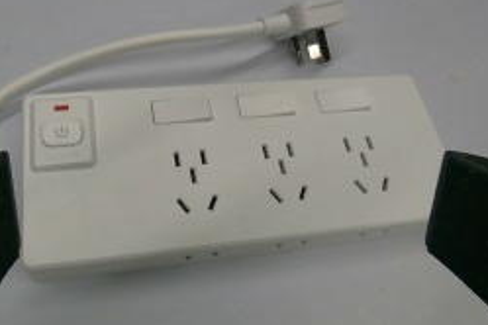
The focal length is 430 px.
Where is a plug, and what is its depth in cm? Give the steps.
Location: (296, 26)
Opposite edges: (301, 3), (312, 59)
Size in pixels = sqrt((312 - 301)^2 + (59 - 3)^2) = 57 px
True size: about 3.4 cm
Distance from the camera = focal length * true size / size in pixels = 430 * 3.4 / 57 = 25.6 cm
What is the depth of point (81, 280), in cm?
19.6
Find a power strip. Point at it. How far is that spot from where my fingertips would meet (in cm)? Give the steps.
Where the fingertips would meet: pixel (232, 170), depth: about 11.2 cm
Power strip: pixel (189, 175), depth: about 19.8 cm
Forward = object depth - fingertip depth = 19.8 - 11.2 = 8.6 cm
Right of the fingertips: about -1.2 cm
Down from the fingertips: about 0.4 cm
Total distance = sqrt(forward^2 + right^2 + down^2) = sqrt(8.6^2 + (-1.2)^2 + 0.4^2) = 8.7 cm
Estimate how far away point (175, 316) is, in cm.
19.4
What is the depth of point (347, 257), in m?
0.217
